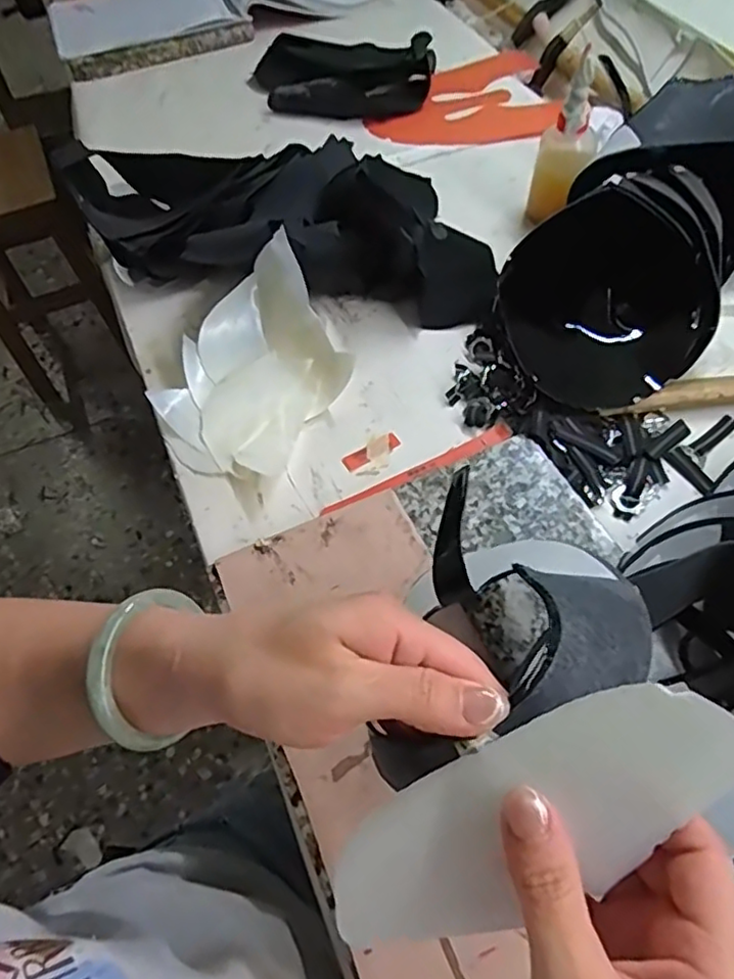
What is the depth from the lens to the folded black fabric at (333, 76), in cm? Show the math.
Edges: (252, 78), (432, 76)
Actual size across the view ≈ 25.2 cm
Size in pixels = sqrt((432 - 252)^2 + (78 - 76)^2) = 180 px
Focal length ≈ 650 px
Distance from the camera = focal length * actual size / size in pixels = 650 * 25.2 / 180 = 91.0 cm
